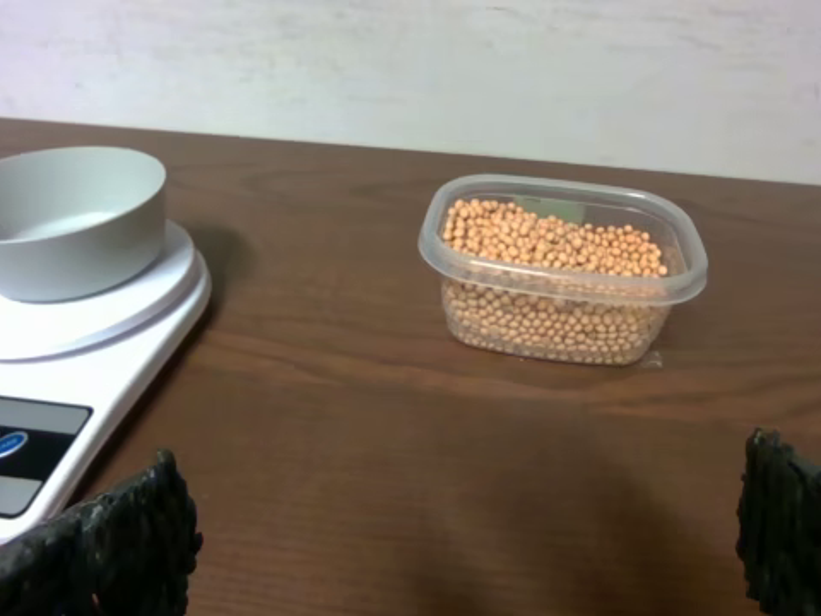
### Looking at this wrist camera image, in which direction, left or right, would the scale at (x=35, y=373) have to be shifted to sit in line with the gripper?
right

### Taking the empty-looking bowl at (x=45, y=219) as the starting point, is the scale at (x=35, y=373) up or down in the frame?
down

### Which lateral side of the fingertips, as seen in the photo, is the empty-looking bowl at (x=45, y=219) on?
left

